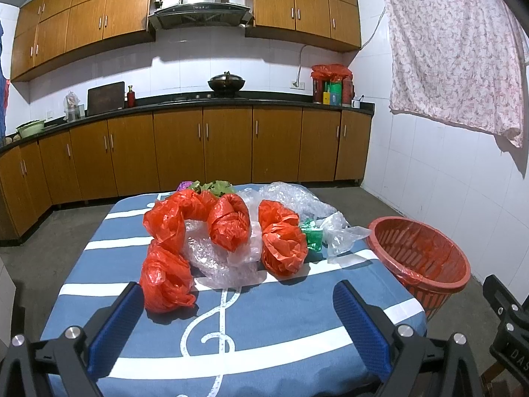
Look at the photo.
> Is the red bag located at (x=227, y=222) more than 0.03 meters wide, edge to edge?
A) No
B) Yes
B
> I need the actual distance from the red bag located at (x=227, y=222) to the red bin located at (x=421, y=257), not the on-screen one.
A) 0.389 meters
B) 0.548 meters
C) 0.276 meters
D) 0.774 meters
B
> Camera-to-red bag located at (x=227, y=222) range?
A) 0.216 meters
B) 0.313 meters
B
